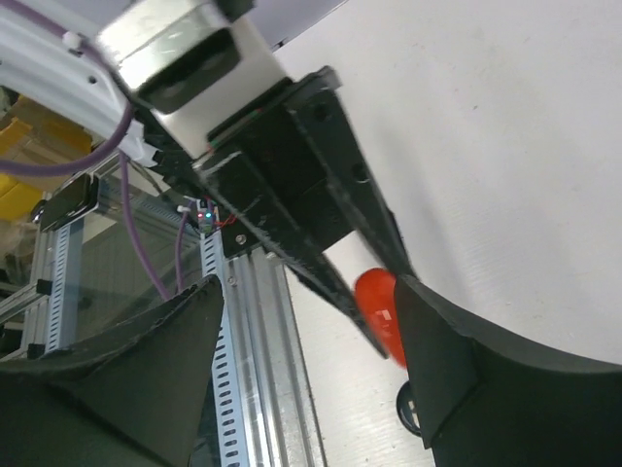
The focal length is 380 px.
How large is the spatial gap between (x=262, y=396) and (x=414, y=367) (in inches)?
13.58

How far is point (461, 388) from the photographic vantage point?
84 mm

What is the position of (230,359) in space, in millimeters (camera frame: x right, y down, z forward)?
(-100, 151, 462)

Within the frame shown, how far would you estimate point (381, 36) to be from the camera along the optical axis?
510 millimetres

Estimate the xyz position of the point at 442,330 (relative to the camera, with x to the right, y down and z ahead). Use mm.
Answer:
(33, 24, 95)

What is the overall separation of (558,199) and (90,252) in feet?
2.499

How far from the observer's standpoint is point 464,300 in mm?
350

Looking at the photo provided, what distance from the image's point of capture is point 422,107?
1.449 ft

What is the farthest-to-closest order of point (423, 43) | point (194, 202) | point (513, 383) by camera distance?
point (194, 202) → point (423, 43) → point (513, 383)

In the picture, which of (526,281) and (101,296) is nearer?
(526,281)

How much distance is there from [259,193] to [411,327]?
3.46 inches

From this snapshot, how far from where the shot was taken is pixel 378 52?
50.4 cm

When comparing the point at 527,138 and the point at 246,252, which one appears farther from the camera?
the point at 246,252

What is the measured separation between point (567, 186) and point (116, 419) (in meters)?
0.388

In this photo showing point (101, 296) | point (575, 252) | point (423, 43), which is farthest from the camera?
point (101, 296)

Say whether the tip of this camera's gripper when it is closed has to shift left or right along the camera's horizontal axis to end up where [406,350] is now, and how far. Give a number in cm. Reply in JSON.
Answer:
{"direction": "right", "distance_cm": 3.4}

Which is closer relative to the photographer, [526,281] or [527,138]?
[526,281]

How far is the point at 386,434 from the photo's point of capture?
0.346 metres

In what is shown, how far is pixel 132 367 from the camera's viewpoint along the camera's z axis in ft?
0.241

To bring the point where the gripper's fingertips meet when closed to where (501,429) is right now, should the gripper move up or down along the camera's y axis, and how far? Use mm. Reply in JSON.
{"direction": "down", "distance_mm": 17}

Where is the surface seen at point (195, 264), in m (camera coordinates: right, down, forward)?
(-0.170, 0.041, 0.551)

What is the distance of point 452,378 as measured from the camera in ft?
0.292

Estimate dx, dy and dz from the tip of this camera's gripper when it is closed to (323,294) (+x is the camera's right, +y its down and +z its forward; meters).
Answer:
(0.007, 0.014, 0.055)

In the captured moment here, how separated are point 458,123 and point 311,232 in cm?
27.9

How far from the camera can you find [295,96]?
16.2 cm

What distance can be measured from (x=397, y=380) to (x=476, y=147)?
25.0 cm

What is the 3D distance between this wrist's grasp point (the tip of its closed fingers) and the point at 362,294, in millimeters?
34
